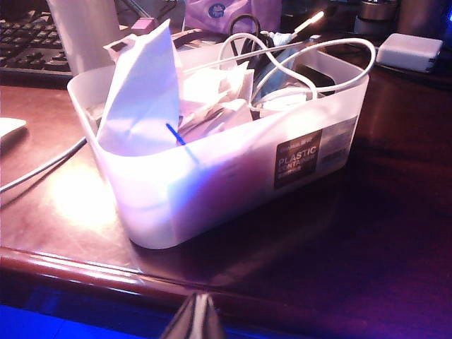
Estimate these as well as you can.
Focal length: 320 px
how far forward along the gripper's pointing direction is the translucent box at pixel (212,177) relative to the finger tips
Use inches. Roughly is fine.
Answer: 5 in.
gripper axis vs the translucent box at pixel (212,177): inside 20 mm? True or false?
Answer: False.
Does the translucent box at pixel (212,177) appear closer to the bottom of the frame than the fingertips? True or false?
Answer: False.
